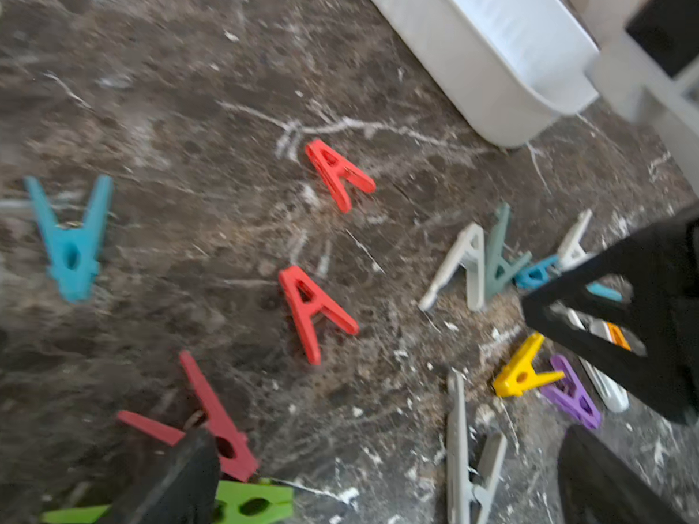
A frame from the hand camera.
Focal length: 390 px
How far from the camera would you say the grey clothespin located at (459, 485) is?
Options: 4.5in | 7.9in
7.9in

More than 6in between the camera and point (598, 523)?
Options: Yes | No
No

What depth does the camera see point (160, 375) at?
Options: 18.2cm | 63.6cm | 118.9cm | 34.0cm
18.2cm

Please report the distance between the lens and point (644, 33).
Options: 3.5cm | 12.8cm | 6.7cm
12.8cm

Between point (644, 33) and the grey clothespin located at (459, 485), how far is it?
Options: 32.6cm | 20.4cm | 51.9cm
20.4cm

